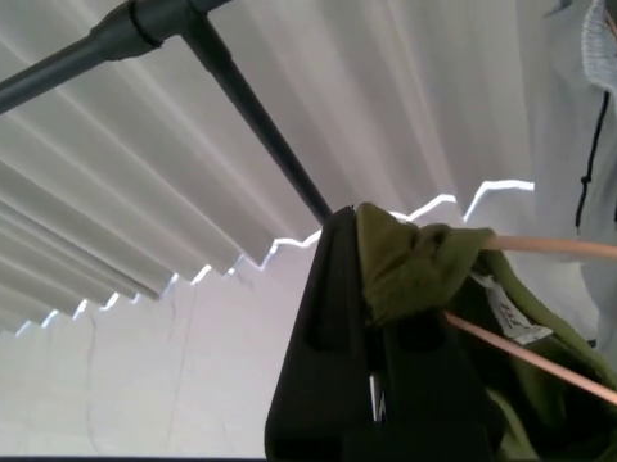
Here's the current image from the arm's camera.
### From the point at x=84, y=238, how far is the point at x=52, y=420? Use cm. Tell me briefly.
From the point at x=84, y=238 to the point at x=52, y=420 it is 79.3 cm.

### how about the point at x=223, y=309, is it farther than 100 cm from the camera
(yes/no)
yes

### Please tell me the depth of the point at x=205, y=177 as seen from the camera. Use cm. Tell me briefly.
Relative to the camera, the point at x=205, y=177 sits at a depth of 128.9 cm.

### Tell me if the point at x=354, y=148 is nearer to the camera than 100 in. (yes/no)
yes

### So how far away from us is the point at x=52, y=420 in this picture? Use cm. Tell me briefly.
Along the camera's viewing axis, the point at x=52, y=420 is 169.1 cm out.

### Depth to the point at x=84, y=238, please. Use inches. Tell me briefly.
Relative to the camera, the point at x=84, y=238 sits at a depth of 59.9 in.

